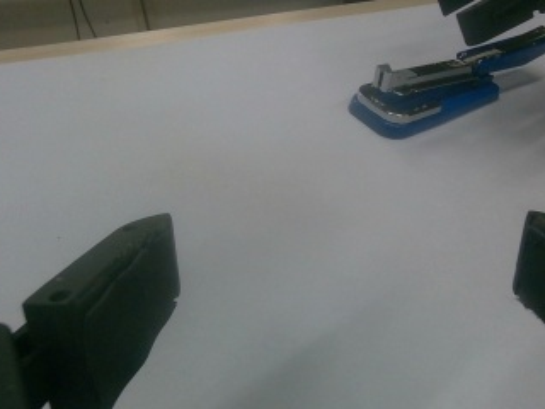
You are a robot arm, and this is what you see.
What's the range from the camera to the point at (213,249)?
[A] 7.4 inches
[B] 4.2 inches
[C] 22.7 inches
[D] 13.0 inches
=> [A]
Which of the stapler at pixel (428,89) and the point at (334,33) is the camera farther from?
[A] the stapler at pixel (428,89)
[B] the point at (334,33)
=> [B]
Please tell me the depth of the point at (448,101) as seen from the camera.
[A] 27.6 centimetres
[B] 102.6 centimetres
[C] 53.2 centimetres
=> [A]
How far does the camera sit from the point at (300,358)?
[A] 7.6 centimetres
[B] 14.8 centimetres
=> [B]
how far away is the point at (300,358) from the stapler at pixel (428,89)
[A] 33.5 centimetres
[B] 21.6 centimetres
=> [B]
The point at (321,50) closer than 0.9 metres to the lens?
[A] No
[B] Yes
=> [B]
